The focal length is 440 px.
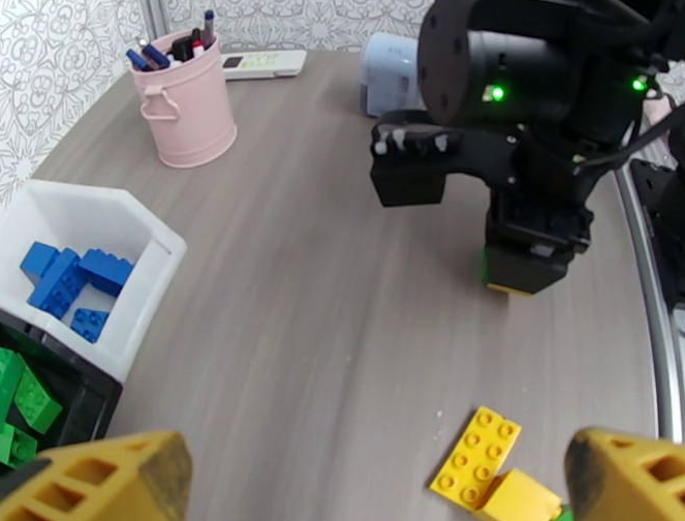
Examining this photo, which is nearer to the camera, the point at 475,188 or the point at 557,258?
the point at 557,258

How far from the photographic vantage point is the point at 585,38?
0.455ft

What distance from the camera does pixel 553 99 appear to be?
0.15 meters

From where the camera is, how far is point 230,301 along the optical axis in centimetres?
32.0

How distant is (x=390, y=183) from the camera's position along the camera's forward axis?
0.26 m

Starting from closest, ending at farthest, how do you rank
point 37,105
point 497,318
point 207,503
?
point 207,503 → point 497,318 → point 37,105

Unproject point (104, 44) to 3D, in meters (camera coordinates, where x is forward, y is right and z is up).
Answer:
(0.534, -0.384, 0.336)

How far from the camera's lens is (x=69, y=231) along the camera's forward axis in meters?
0.34

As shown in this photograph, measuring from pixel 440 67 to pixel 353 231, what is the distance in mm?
200

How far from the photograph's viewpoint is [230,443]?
0.26 m

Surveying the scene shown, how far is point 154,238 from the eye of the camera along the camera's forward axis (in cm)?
30.2

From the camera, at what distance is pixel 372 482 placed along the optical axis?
0.24m

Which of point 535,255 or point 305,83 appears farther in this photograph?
point 305,83

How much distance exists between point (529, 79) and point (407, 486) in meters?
0.23

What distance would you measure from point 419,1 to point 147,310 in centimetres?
54.1

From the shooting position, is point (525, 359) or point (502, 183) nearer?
point (502, 183)

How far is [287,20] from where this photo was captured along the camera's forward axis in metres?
0.60

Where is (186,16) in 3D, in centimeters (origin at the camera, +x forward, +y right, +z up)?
(62.1, -27.9, 42.0)

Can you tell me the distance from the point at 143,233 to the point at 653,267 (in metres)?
0.44

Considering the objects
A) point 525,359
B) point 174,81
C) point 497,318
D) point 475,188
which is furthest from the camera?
point 475,188

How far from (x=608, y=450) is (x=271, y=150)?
0.40 m

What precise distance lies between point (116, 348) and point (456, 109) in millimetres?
249

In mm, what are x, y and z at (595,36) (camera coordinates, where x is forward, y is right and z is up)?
(134, 102, 92)
